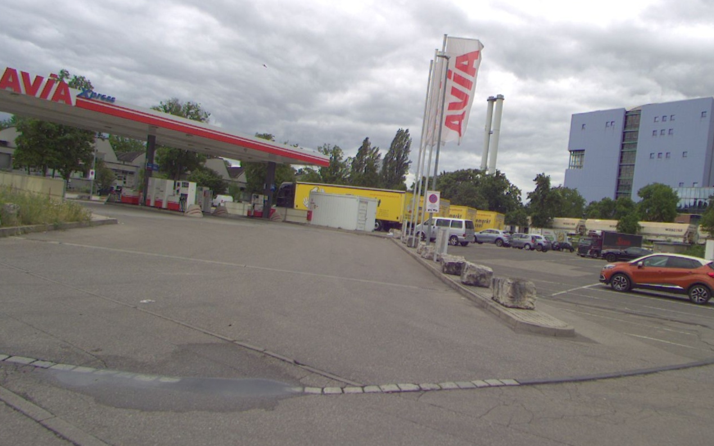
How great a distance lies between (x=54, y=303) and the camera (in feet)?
24.1

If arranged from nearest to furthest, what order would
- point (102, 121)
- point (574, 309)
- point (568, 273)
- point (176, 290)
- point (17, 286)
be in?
point (17, 286) < point (176, 290) < point (574, 309) < point (568, 273) < point (102, 121)

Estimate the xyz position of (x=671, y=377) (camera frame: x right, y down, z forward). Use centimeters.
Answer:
(376, 178, 625)

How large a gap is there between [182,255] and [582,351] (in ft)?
32.3

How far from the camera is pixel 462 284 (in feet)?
46.5

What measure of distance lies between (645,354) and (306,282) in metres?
6.75

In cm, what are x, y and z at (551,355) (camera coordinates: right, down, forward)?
(251, 165, 688)

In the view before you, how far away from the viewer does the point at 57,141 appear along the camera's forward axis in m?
72.0

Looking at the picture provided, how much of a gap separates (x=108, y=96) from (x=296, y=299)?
2474 centimetres

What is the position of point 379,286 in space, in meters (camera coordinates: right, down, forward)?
(0.54, 1.41, 12.75)

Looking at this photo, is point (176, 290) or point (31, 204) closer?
point (176, 290)

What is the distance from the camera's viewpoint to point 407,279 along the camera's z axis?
15.2 meters

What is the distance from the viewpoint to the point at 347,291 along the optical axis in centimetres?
1114

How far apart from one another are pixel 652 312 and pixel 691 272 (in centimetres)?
440

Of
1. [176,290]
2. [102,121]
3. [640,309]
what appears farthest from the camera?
[102,121]

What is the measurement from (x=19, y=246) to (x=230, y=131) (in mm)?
24769

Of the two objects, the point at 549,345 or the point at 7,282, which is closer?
the point at 549,345

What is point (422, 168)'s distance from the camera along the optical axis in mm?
28862

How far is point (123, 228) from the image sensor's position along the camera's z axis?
61.8ft

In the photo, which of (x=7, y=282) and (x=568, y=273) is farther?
(x=568, y=273)

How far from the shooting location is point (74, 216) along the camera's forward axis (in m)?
17.0

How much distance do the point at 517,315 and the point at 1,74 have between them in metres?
26.0

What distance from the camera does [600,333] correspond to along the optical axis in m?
9.24
